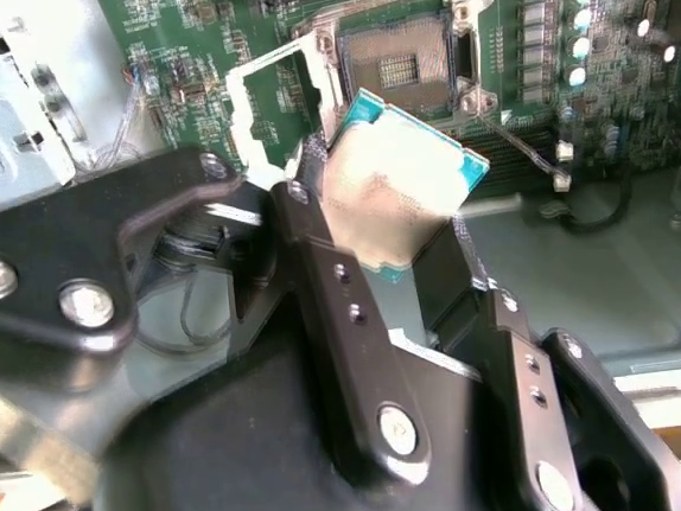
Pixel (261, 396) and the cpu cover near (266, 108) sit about 22.5 centimeters from each other.
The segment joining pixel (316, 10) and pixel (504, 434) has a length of 21.9 centimeters.
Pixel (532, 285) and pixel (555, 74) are 11.4 centimeters apart.
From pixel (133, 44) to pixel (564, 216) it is 25.9 centimeters.
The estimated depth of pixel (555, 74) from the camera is 24.8 centimeters.
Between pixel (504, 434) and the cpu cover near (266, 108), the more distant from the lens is the cpu cover near (266, 108).
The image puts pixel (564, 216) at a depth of 27.4 centimeters.
